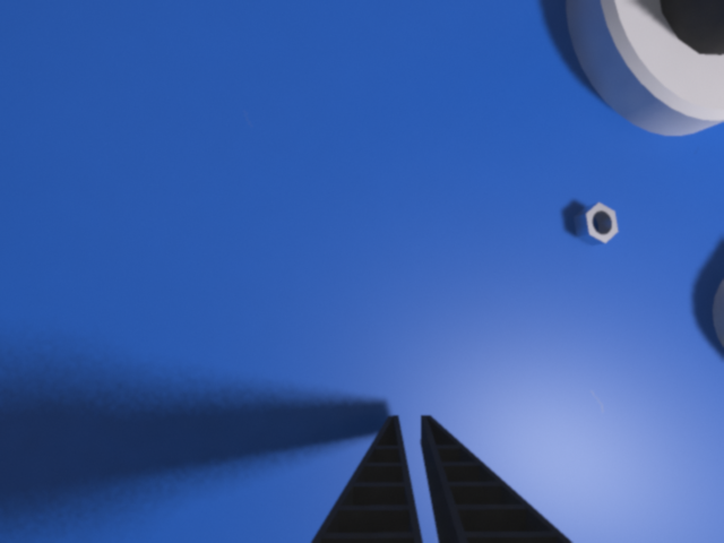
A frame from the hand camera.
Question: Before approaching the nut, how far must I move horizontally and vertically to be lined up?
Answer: Right by 75 mm, up by 56 mm

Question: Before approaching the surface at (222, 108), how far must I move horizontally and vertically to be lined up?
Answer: Left by 56 mm, up by 94 mm

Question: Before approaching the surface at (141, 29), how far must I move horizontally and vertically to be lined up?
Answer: Left by 78 mm, up by 115 mm

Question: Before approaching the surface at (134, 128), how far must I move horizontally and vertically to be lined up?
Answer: Left by 79 mm, up by 87 mm

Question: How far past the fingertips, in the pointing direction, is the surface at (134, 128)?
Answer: 11 mm

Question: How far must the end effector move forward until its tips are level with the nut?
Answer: 50 mm

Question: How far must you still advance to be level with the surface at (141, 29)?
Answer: 20 mm

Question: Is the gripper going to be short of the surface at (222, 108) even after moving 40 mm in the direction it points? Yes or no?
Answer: No

